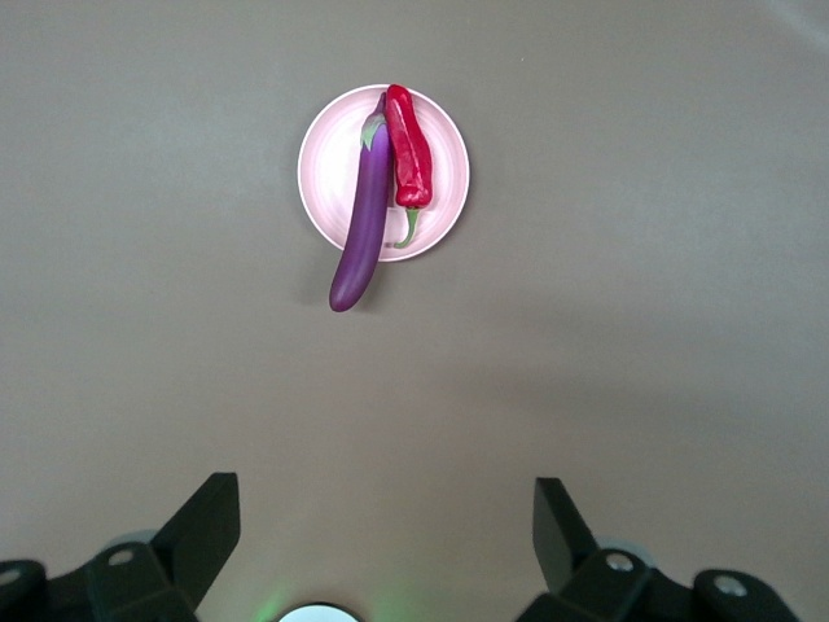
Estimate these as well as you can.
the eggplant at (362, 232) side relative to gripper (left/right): Left.
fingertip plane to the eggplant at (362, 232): 40.4 centimeters.
